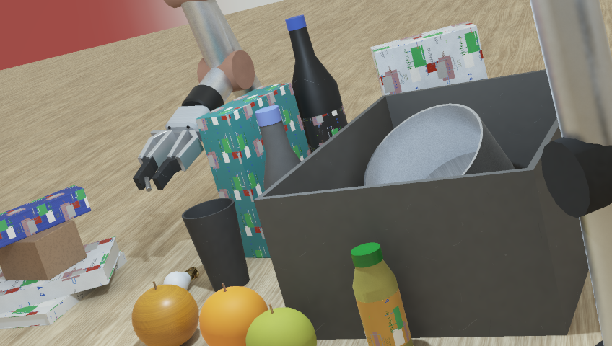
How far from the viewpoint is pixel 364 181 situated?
112.3 cm

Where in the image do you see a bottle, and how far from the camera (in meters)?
(379, 298), 0.855 meters

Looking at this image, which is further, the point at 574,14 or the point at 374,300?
the point at 374,300

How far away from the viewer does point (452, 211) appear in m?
0.84

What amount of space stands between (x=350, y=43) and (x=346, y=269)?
2237 mm

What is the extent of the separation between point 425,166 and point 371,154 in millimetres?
75

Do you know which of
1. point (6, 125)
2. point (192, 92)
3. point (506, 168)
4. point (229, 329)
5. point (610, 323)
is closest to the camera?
point (610, 323)

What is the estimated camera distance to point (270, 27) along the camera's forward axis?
14.318 ft

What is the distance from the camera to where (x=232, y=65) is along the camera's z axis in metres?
1.39

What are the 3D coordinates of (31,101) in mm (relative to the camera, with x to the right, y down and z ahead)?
(-1250, -324, 3998)

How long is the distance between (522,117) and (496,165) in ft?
0.55

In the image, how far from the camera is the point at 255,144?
1.24 metres

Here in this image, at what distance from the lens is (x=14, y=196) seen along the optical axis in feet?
6.96

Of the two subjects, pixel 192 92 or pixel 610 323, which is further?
pixel 192 92

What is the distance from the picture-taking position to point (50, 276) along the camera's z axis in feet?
4.19

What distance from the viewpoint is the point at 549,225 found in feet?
2.70

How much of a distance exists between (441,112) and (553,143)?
18.74 inches

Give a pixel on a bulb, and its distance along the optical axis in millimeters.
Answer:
[182, 277], 1193 millimeters

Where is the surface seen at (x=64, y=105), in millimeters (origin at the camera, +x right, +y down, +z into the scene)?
(-976, -273, 3549)
